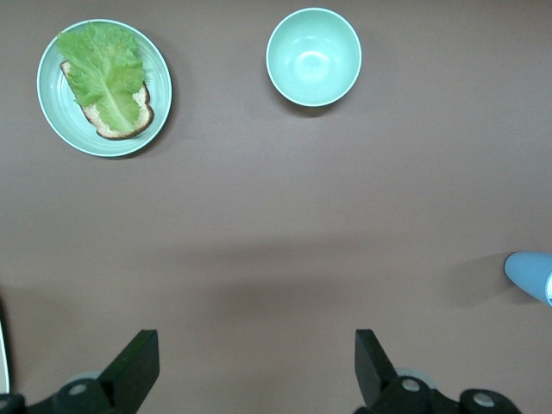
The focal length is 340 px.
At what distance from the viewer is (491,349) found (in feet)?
1.916

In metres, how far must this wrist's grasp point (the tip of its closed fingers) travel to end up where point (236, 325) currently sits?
0.432

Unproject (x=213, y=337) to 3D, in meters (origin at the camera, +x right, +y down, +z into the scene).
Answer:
(-0.112, 0.218, 0.573)

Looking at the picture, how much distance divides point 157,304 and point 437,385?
51.3cm

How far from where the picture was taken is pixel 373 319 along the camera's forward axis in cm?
57.3

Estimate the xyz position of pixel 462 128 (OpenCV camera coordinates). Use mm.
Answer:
(299, -133, 538)

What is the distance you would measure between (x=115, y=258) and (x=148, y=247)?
6.0cm

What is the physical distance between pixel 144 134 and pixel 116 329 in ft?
1.089

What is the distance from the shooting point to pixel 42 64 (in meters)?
0.502

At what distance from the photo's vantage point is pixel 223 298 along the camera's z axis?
22.24 inches

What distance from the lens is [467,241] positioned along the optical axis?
560mm

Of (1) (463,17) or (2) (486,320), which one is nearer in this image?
(1) (463,17)

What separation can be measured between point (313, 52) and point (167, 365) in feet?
1.880

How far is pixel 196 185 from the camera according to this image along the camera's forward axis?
1.779ft

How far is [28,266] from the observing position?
0.553 meters

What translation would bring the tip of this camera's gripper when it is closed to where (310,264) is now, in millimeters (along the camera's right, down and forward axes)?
(63, 27, 396)

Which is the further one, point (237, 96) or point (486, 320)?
point (486, 320)

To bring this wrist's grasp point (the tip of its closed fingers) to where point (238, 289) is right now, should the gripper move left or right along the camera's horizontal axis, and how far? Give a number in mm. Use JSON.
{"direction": "left", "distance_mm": 57}

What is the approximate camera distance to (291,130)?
21.06 inches

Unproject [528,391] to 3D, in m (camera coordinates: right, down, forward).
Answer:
(0.446, 0.322, 0.594)

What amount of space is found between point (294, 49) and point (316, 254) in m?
0.324

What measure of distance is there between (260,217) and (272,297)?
0.138 m

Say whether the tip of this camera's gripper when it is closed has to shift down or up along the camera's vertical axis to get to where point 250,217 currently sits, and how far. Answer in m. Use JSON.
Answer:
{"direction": "up", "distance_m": 0.051}

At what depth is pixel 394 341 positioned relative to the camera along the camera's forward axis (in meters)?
0.578
